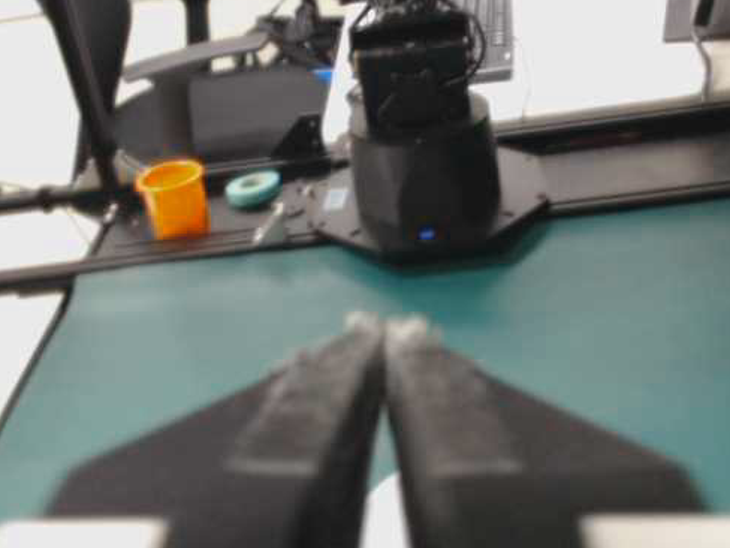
Question: Estimate the distance from the camera to the teal desk seen at [702, 363]. Reply in plain English.
Answer: I'd say 24.4 inches.

Question: What's farther from the viewpoint: pixel [498, 268] or pixel [84, 193]? Reply in plain English.
Answer: The more distant is pixel [84, 193].

Question: What distance is pixel [629, 181] from the camera at? Reply in plain English.
Answer: The depth is 33.1 inches.

Question: Pixel [219, 229] is it farther from camera than pixel [126, 107]?
Answer: No.

Question: what is distance of pixel [409, 372] to the camera
Reply in plain English.
Answer: The depth is 4.9 inches.

Question: Estimate the distance from the camera to pixel [83, 48]. Reply in plain English.
Answer: I'd estimate 34.9 inches.

